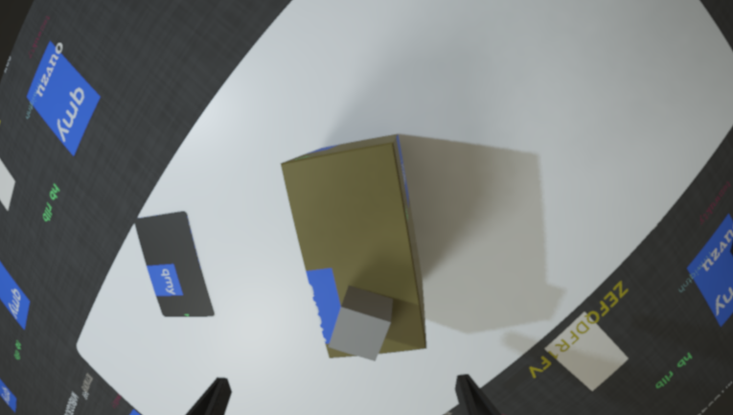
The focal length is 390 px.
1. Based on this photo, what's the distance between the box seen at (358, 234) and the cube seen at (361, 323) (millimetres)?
About 38 millimetres, straight-line.
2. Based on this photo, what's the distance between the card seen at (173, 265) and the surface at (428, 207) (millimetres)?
About 195 millimetres, straight-line.
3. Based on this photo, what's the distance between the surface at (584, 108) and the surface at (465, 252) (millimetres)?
About 123 millimetres, straight-line.
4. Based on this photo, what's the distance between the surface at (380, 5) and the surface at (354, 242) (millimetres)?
About 148 millimetres, straight-line.
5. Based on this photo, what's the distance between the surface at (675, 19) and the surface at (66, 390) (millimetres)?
About 711 millimetres, straight-line.
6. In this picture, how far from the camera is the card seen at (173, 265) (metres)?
Close to 0.272 metres.
